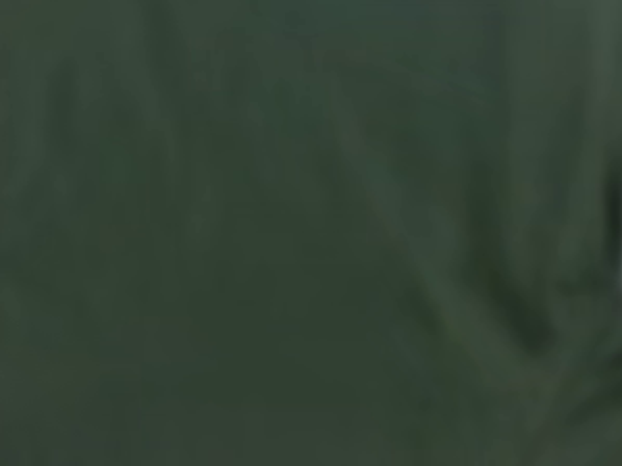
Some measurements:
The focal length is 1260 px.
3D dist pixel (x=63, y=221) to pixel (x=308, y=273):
10.4 cm
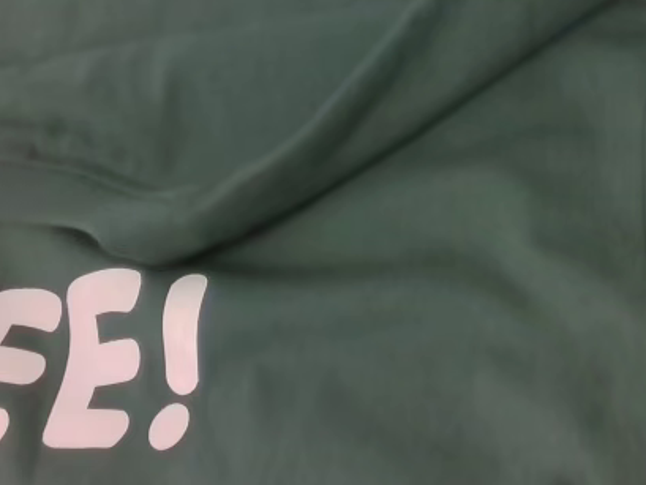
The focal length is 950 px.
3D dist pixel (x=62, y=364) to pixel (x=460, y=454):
12.8 cm
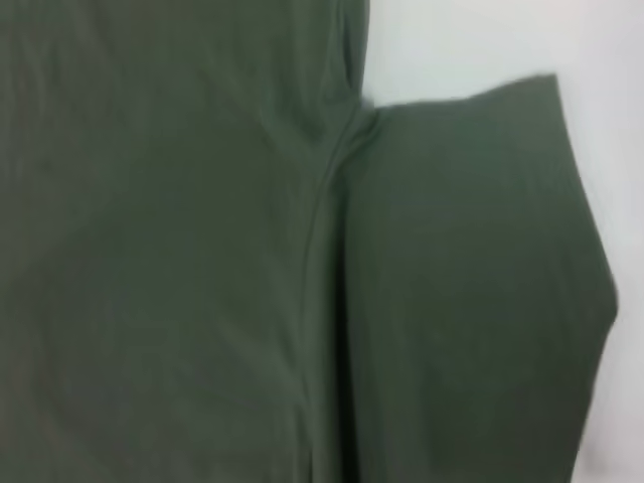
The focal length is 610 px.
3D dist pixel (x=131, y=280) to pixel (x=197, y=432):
9.1 cm
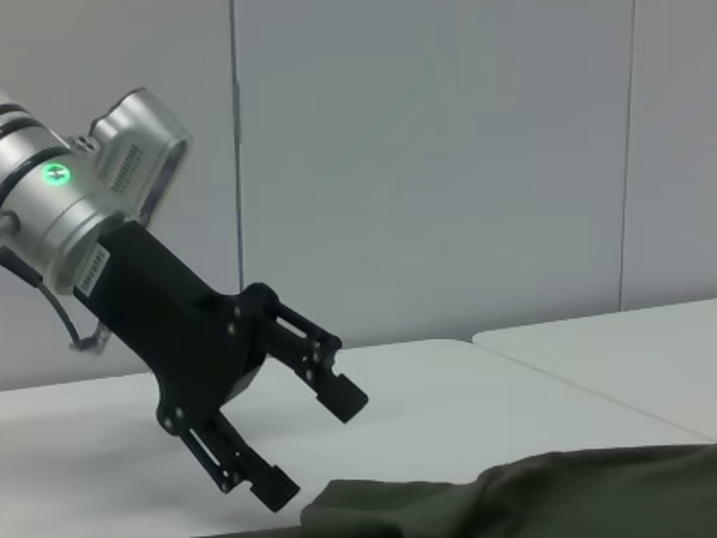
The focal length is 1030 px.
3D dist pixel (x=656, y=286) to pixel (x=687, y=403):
33.6 cm
